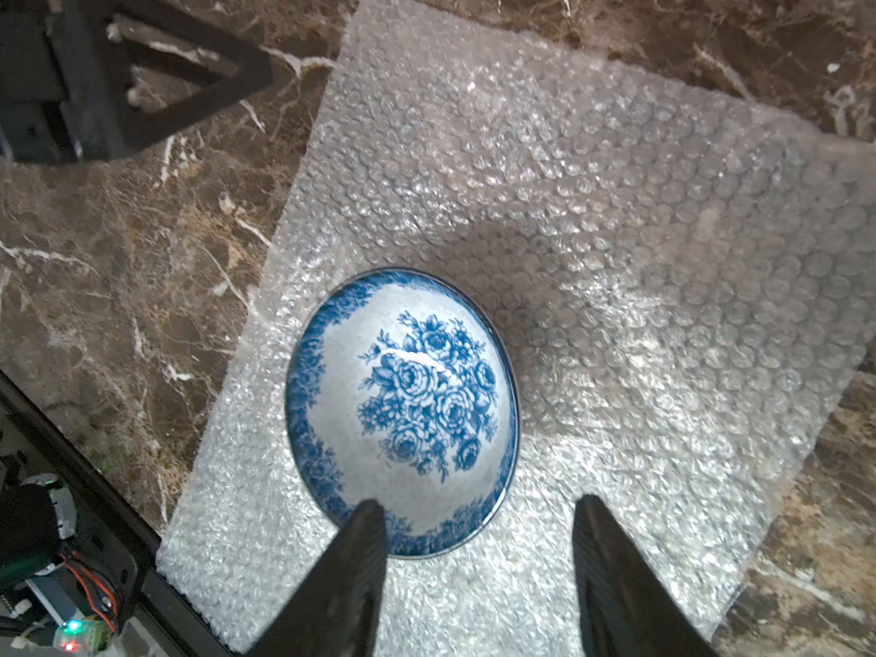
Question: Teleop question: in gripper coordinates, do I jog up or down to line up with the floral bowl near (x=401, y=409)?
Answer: down

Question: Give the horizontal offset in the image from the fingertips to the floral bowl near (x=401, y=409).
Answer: left 4.2cm

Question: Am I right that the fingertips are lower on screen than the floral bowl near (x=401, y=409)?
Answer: yes

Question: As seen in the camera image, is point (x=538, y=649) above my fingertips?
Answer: no

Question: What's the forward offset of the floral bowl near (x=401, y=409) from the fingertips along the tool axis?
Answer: 10.8cm

